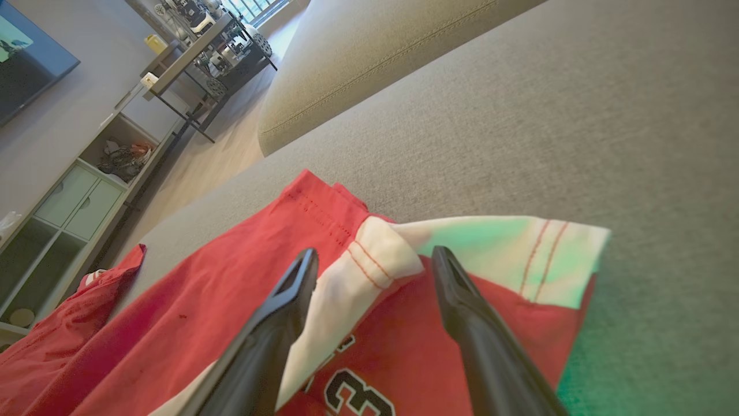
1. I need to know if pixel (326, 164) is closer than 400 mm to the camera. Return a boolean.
true
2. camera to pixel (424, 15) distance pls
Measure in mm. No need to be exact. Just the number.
389
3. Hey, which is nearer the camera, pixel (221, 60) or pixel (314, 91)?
pixel (314, 91)
